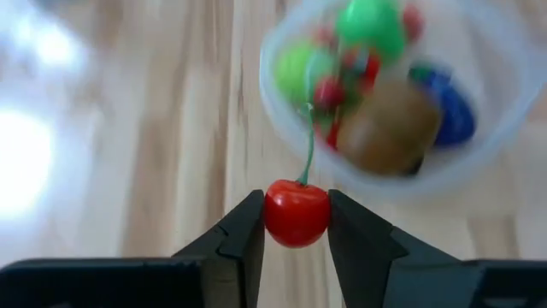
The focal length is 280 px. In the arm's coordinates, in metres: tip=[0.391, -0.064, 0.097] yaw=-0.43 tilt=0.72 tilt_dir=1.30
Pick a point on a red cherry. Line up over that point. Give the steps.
Red cherry: at (297, 212)
Going straight down, the gripper lands at: (301, 205)
Offset right in the picture ≈ -0.001 m
Offset up in the picture ≈ -0.005 m
Picture right, in the arm's axes = (cos(yaw), sin(yaw)) = (cos(-0.43), sin(-0.43)) = (0.909, -0.417)
Picture up, in the arm's axes = (-sin(yaw), cos(yaw)) = (0.417, 0.909)
Move = offset right · picture right + offset up · picture up = -0.001 · (0.909, -0.417) + (-0.005) · (0.417, 0.909) = (-0.003, -0.004) m
New position = tip + move = (0.391, -0.064) + (-0.003, -0.004) = (0.388, -0.068) m
Distance to move = √((-0.003)² + (-0.004)²) = 0.005 m
Lined up before the move (within 0.02 m)? 0.005 < 0.02, so yes
